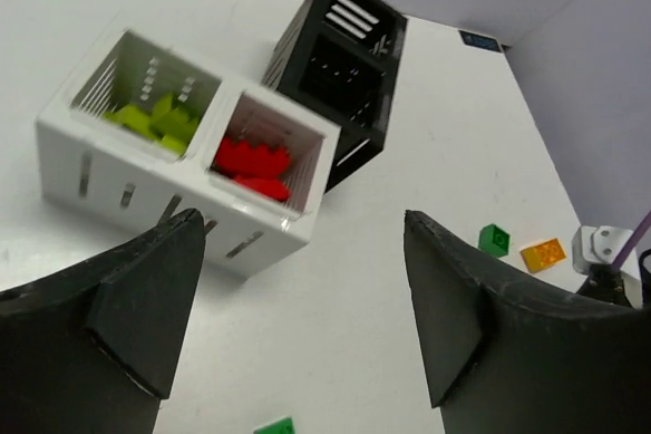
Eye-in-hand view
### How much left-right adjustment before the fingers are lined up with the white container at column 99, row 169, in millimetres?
Roughly 139 mm to the left for the white container.

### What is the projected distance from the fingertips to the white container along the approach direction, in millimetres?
Something like 100 mm.

